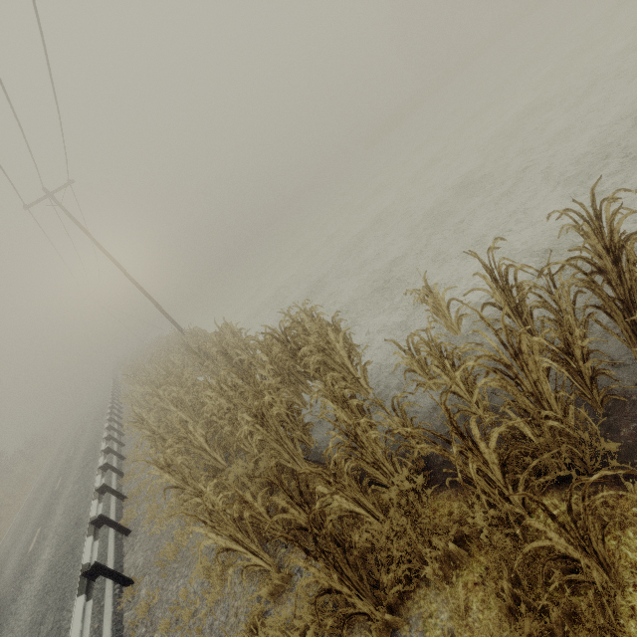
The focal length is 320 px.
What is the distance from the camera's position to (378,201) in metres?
20.1

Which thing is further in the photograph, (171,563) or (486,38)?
(486,38)

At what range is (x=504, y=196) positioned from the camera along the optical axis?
29.9 feet

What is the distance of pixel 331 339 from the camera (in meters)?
5.92

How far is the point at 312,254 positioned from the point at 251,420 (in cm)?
1737

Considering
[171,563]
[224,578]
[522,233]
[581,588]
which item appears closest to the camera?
[581,588]

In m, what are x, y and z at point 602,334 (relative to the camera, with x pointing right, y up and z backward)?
(3.73, -0.22, -4.18)

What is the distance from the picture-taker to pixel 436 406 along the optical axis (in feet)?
16.7

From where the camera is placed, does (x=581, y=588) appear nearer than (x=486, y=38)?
Yes

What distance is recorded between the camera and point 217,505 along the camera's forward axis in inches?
172

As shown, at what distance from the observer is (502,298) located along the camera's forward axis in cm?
422

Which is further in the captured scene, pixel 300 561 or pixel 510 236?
pixel 510 236

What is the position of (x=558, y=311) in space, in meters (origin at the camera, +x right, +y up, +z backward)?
(2.95, 0.09, -3.91)

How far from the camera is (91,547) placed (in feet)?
22.7

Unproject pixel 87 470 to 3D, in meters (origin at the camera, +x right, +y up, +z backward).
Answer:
(-11.21, -7.35, -15.43)

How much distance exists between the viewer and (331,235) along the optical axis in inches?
867

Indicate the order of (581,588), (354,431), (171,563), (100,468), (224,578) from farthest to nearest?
(100,468), (171,563), (224,578), (354,431), (581,588)

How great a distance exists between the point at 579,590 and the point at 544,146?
1146cm

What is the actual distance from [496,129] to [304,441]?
16.4 m
